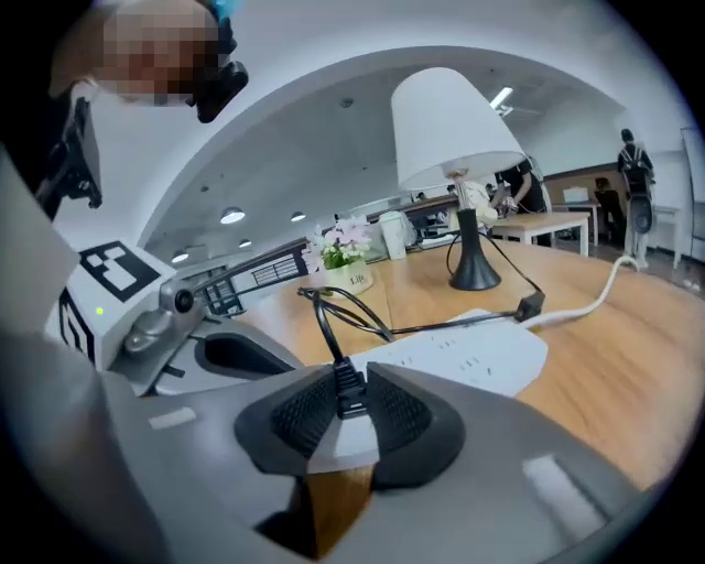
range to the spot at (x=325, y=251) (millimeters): 338
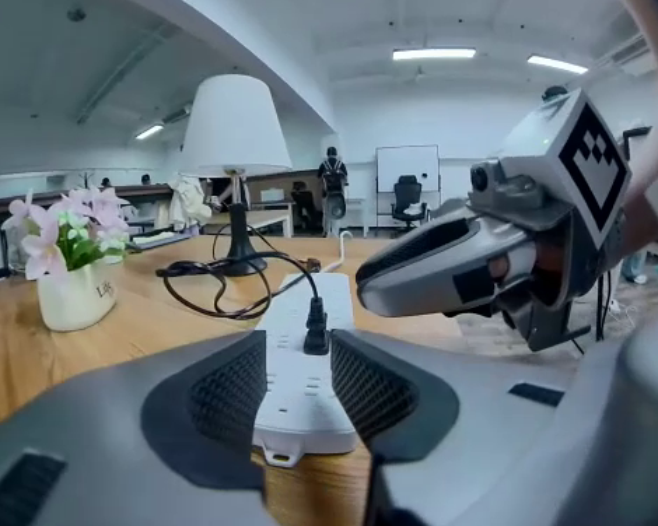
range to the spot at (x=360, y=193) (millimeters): 4159
